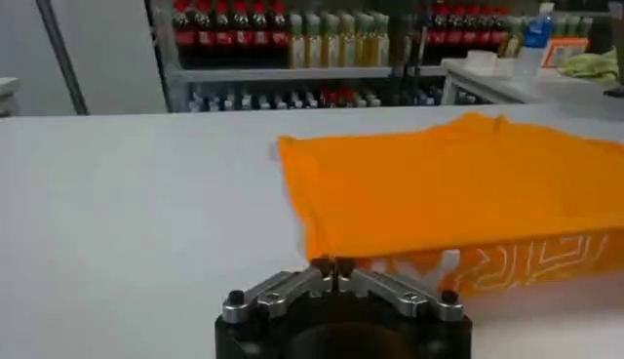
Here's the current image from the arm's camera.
Relative to the camera, the spot at (x=26, y=172) sits at a depth of 44 centimeters.
From where the picture was taken, the spot at (x=43, y=193) is about 40 centimeters away.
The spot at (x=410, y=68) has a depth from the camera of 132 centimeters.
In camera coordinates, the spot at (x=527, y=271) has a depth of 27 centimeters.
The camera depth at the spot at (x=223, y=40) is 123 centimeters.
Depth comparison of the spot at (x=533, y=70) and the spot at (x=371, y=174): the farther is the spot at (x=533, y=70).
